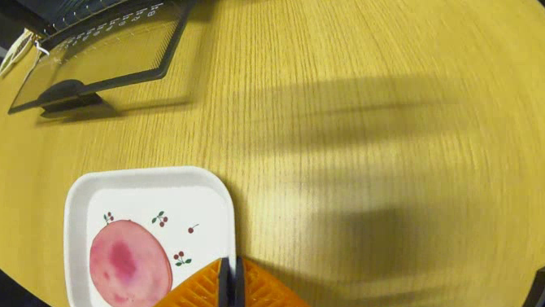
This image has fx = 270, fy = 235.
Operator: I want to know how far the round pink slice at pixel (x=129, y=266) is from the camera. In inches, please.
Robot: 6.0 inches
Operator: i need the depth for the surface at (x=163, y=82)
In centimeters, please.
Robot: 20.1 centimeters
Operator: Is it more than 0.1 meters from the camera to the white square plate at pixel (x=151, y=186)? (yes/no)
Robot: yes
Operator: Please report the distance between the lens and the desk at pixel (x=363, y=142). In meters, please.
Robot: 0.156 meters
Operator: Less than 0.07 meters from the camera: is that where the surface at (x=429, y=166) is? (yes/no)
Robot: no
